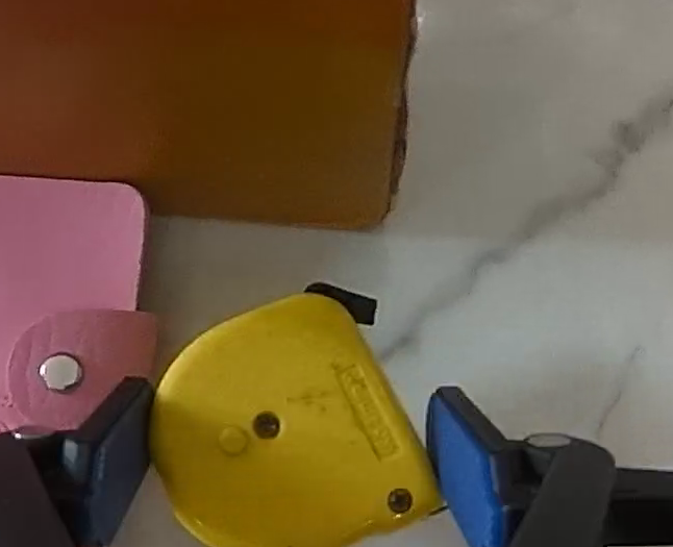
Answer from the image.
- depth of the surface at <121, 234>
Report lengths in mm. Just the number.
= 180
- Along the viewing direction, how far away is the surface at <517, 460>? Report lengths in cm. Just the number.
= 10.0
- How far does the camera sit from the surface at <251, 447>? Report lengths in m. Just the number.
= 0.123
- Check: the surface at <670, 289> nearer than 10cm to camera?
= No.
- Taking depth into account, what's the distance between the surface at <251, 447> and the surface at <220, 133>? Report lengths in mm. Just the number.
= 71
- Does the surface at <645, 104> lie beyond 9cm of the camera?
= Yes.
